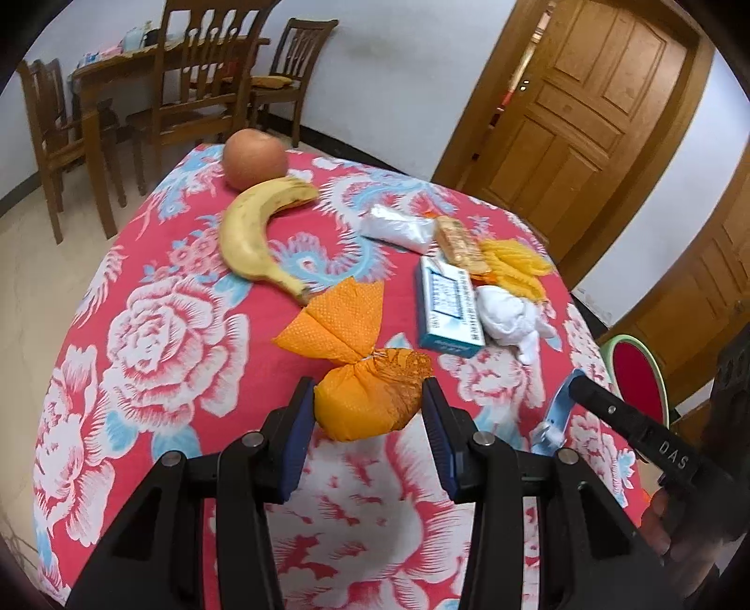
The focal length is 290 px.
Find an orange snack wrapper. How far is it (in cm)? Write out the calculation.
Location: (373, 394)
Edge pixels: (319, 295), (396, 429)
Span in the image = √((396 - 319)² + (429 - 295)²) = 155 px
Actual span ≈ 6.4 cm
Depth = focal length · actual span / span in the image = 290 · 6.4 / 155 = 12.0 cm
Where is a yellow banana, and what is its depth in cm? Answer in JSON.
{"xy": [243, 246], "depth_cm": 18.9}
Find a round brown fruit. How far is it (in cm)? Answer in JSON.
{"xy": [253, 157], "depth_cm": 23.7}
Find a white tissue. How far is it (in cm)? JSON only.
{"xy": [511, 320], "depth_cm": 21.0}
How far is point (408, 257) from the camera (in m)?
0.283
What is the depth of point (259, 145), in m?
0.239
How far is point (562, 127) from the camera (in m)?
1.071
